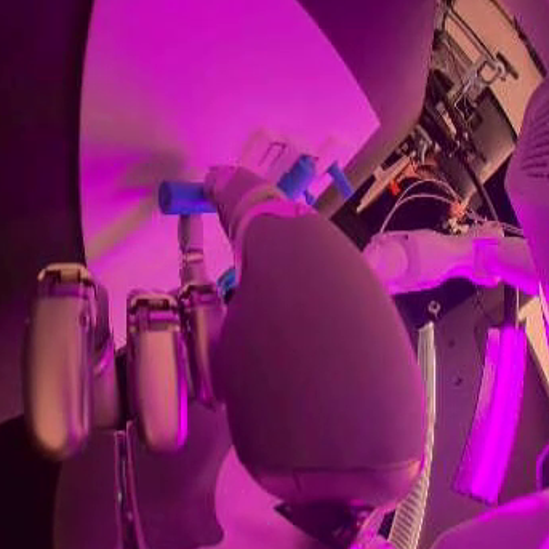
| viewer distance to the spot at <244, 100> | 4.2in. |
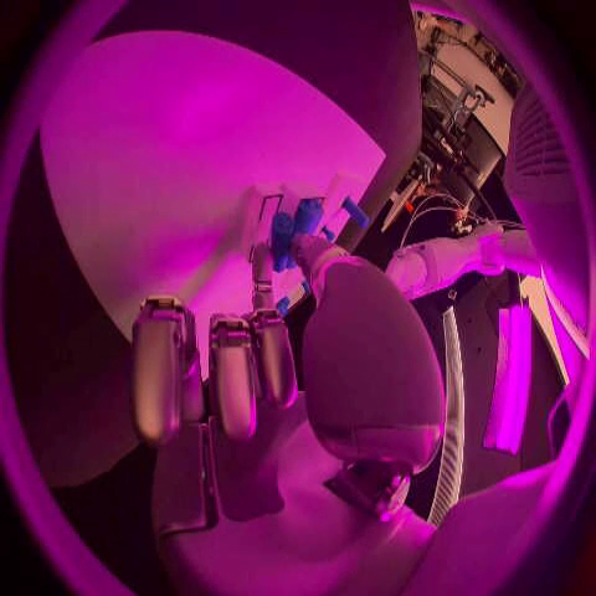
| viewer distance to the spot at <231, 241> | 5.1in. |
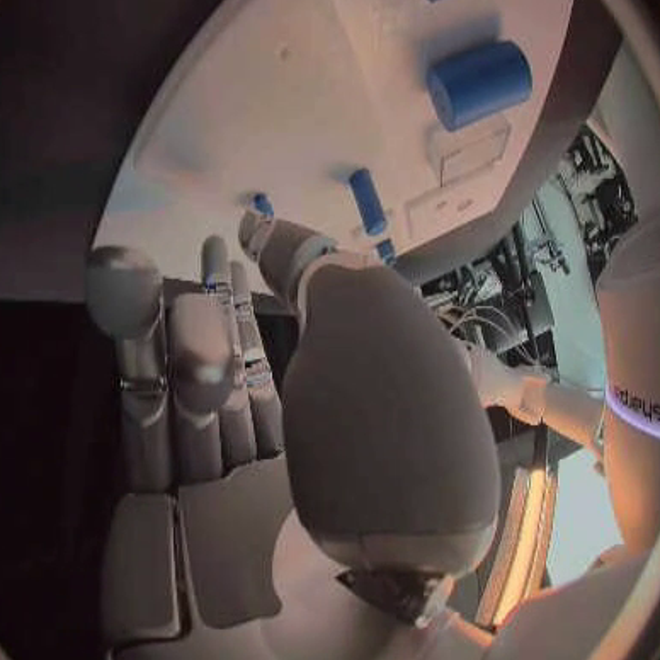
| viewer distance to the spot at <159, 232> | 5.1in. |
